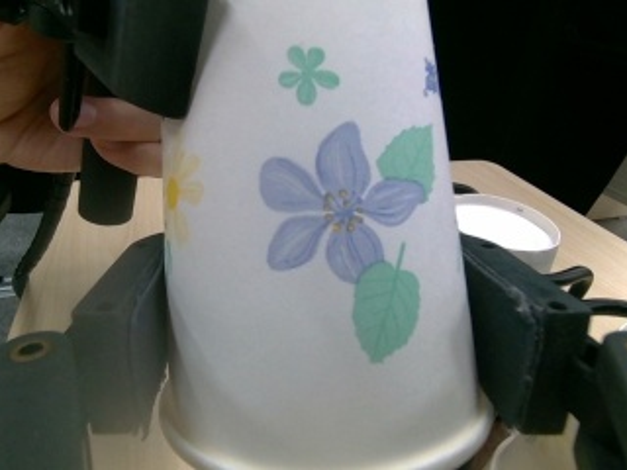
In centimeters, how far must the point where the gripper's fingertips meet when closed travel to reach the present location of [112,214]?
14.2

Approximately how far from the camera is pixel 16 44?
0.147 meters

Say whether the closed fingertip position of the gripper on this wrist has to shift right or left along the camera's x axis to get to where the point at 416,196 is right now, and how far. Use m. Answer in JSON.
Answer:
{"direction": "right", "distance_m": 0.018}

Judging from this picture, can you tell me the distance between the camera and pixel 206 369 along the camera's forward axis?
7.0 centimetres

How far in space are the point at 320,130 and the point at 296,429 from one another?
0.047 metres

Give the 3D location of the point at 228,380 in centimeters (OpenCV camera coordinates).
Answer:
(-1.4, 2.4, 6.9)

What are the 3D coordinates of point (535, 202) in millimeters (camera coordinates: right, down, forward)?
(272, -40, 549)

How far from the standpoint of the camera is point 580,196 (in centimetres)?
141.6

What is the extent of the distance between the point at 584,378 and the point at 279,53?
6.5 centimetres

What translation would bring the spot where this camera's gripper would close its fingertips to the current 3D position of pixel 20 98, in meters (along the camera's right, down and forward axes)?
(-0.123, -0.065, 0.058)

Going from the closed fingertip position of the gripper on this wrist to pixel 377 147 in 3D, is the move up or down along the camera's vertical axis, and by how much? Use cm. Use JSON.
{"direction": "up", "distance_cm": 2.0}

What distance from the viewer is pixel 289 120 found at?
0.208ft

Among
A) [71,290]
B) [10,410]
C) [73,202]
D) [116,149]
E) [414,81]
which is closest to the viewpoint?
[10,410]

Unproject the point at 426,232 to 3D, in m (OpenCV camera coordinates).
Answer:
(0.018, 0.000, 0.072)

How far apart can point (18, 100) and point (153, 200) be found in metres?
0.295

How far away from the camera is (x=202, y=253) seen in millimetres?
69

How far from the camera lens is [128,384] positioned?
0.065 m

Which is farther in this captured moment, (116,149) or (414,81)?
(116,149)

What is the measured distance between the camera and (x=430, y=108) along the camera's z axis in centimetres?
7.3

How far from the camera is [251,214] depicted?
66mm

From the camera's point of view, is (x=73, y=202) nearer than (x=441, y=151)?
No

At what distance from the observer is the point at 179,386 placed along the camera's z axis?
0.248 feet

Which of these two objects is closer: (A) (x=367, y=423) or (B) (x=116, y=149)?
(A) (x=367, y=423)

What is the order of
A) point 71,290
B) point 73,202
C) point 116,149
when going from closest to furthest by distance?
point 116,149, point 71,290, point 73,202

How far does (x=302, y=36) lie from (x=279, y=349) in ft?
0.154

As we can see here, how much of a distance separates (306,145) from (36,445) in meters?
0.051

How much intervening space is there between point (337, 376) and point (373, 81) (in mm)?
46
